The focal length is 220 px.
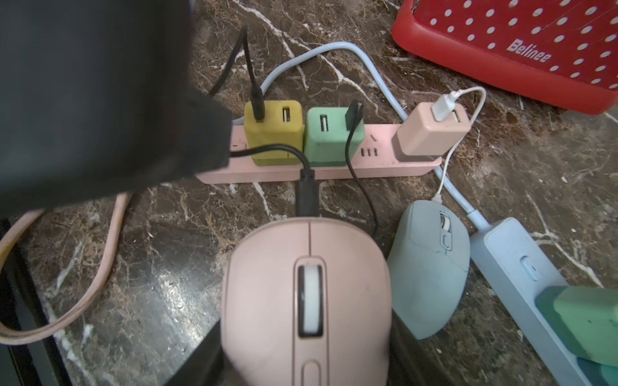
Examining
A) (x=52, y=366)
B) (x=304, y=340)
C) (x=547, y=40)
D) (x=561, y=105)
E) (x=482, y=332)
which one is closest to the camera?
(x=304, y=340)

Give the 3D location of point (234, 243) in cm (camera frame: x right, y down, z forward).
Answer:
(-6.4, 4.3, 19.0)

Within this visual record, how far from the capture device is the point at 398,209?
0.707ft

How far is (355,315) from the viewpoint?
68 mm

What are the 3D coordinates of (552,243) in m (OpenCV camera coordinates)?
(0.251, 0.050, 0.221)

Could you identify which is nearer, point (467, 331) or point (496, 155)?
point (467, 331)

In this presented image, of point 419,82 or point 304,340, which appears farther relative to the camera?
point 419,82

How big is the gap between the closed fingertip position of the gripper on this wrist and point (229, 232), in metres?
0.121

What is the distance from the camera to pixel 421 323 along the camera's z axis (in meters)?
0.163

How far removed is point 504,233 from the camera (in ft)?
0.619

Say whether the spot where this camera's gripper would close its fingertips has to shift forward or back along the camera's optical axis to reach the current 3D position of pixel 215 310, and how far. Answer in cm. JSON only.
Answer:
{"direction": "forward", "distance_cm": 7.7}

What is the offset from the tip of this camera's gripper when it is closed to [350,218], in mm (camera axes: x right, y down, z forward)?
(40, -27, 112)

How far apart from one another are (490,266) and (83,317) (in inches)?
12.99

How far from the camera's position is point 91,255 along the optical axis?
0.176m

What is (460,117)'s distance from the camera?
0.541 feet

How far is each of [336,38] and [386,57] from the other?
0.069m

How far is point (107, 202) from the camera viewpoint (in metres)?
0.190

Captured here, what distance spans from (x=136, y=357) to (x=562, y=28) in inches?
18.05

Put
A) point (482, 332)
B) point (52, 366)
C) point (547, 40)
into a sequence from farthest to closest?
point (547, 40)
point (482, 332)
point (52, 366)

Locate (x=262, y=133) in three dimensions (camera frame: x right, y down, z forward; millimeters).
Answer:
(-30, -36, 145)

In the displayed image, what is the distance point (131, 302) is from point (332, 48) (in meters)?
0.317

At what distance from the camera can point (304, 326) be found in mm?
64

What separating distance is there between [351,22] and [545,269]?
33.2 cm

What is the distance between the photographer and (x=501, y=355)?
0.597 feet

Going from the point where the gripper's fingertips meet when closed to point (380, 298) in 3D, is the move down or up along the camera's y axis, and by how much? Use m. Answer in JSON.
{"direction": "up", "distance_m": 0.017}

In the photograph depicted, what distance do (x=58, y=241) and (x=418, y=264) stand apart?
29.0cm

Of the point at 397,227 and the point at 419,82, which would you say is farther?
the point at 419,82
